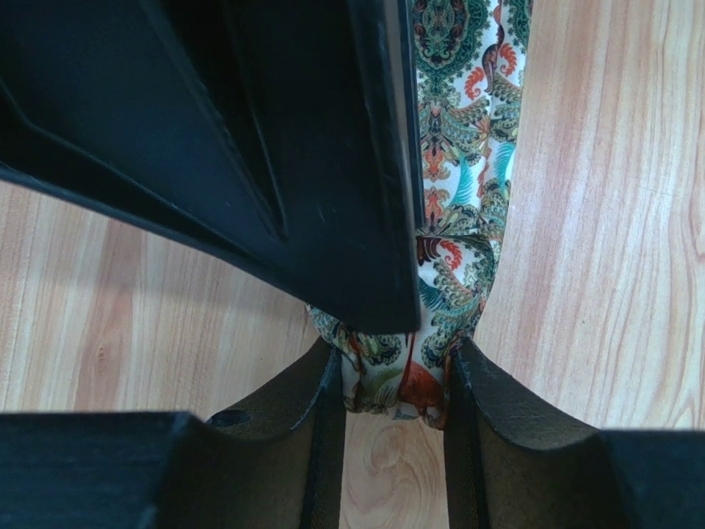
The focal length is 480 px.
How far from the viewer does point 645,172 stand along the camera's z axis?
0.148 m

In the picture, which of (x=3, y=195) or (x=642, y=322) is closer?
(x=642, y=322)

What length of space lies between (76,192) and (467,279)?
0.257 ft

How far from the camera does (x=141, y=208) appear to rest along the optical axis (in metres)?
0.080

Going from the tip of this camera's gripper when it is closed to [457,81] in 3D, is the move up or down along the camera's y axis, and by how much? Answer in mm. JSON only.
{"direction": "up", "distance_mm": 64}

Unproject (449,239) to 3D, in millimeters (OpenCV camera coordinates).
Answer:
(23, -6, 112)

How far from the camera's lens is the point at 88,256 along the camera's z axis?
0.564 ft

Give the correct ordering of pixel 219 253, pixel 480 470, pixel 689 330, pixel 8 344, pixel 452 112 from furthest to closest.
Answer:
pixel 8 344 → pixel 689 330 → pixel 452 112 → pixel 219 253 → pixel 480 470

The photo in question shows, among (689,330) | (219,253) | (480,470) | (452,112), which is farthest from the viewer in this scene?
(689,330)

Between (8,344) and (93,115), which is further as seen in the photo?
(8,344)

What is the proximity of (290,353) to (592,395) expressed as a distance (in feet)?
0.327

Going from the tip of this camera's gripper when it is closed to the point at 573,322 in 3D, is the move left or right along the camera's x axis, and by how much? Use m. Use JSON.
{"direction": "right", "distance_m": 0.057}

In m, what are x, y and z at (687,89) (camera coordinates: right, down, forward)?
(0.111, -0.058, 0.147)

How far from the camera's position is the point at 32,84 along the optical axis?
0.070m

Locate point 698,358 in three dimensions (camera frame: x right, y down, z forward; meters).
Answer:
(0.112, 0.031, 0.142)

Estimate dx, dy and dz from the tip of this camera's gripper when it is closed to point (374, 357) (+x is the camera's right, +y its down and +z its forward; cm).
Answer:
(-0.9, 0.1, -3.6)

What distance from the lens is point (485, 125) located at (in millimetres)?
114

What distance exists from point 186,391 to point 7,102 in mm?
113

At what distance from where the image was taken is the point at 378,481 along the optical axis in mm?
154

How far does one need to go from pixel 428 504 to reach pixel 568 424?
0.098m

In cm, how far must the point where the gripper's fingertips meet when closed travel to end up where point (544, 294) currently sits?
4.9

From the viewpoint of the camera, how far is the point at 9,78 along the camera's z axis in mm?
70

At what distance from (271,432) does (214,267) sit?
0.352 feet

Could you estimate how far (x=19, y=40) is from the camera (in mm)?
66

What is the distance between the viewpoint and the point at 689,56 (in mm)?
147

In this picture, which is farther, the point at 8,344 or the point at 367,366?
the point at 8,344

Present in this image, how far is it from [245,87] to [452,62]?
0.062 m
